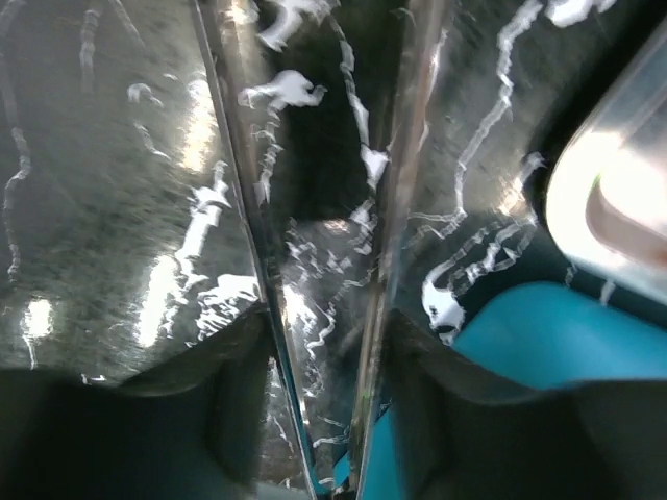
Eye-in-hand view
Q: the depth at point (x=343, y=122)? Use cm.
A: 12.3cm
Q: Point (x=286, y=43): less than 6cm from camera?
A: Nope
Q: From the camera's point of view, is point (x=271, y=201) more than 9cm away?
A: Yep
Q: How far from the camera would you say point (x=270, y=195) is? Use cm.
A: 13.8cm
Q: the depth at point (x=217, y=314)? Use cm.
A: 17.0cm
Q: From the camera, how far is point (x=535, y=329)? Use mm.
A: 143mm
